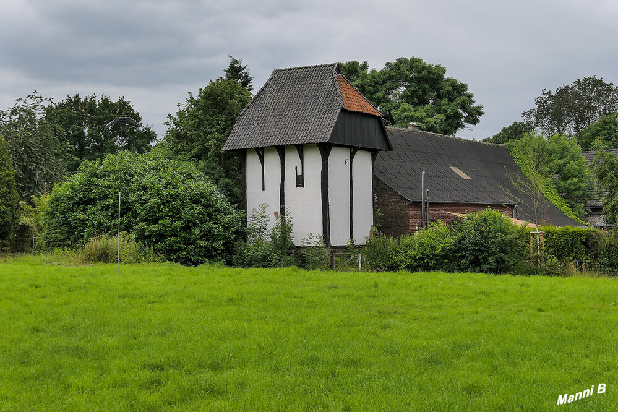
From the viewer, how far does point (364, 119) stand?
2205 cm

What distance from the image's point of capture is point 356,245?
69.7ft

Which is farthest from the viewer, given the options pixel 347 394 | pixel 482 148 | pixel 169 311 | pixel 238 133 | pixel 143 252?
pixel 482 148

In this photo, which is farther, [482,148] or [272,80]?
[482,148]

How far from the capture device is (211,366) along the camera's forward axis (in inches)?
236

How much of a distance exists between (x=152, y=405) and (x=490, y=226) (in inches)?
521

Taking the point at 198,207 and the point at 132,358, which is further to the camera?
the point at 198,207

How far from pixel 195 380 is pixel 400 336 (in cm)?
287

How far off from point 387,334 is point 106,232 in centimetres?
1474

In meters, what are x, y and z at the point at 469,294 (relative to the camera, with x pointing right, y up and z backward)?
(3.11, -1.71, -10.77)

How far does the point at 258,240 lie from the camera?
66.7 feet

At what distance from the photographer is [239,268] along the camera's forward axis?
15938mm

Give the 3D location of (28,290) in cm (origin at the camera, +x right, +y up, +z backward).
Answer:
(-533, -160, -1059)

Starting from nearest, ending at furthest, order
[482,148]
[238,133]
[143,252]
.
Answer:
[143,252]
[238,133]
[482,148]

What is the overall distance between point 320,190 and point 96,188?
8.08 metres

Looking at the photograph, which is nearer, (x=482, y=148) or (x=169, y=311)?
(x=169, y=311)

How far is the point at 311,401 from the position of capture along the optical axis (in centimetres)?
495

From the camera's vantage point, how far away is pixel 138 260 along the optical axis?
17422 millimetres

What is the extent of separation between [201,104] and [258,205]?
745 cm

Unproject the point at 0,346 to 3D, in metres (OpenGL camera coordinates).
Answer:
(-3.63, -1.65, -6.55)

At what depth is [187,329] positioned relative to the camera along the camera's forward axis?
7.49 metres

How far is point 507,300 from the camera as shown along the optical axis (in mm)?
10133

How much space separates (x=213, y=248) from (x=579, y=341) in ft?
49.1
